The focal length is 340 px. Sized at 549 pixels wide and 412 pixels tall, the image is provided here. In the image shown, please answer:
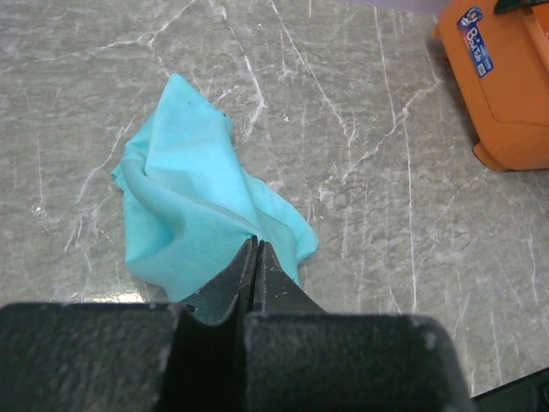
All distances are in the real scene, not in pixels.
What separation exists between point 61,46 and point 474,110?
654mm

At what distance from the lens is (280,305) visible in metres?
0.08

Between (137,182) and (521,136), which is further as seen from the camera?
(521,136)

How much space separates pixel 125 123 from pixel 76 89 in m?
0.07

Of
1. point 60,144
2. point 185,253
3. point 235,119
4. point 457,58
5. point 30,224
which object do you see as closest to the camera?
point 185,253

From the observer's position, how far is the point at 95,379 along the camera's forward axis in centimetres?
3.0

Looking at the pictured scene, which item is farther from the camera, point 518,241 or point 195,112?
point 518,241

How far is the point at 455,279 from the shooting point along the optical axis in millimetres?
470

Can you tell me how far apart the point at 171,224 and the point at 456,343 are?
0.39m

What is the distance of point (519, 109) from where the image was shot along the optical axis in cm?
51.4

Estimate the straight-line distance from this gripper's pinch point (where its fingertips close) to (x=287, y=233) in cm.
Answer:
22.8

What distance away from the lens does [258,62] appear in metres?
0.53

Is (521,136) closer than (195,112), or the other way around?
(195,112)

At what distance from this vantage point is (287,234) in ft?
1.23

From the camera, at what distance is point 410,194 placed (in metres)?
0.51

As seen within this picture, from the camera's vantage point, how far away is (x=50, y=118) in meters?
0.39

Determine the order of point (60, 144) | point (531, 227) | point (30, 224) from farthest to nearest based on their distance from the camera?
point (531, 227) > point (60, 144) > point (30, 224)

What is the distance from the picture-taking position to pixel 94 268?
342 mm

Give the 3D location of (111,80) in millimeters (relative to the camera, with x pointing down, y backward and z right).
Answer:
(-168, -436, -213)

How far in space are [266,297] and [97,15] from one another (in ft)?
1.80

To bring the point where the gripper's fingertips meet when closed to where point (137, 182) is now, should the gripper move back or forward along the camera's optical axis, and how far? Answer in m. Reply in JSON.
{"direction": "forward", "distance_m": 0.157}

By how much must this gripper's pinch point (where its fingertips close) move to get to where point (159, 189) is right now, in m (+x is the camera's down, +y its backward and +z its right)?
(-0.035, -0.153, -0.096)

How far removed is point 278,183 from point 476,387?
35.7 centimetres

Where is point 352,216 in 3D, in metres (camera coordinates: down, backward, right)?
(0.012, -0.461, 0.108)

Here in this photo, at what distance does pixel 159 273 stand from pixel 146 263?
2.1 cm

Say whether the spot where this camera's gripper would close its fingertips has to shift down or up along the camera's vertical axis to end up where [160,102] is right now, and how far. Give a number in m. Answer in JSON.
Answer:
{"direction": "up", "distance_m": 0.139}

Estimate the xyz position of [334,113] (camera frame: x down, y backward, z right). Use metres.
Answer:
(-0.149, -0.530, 0.096)
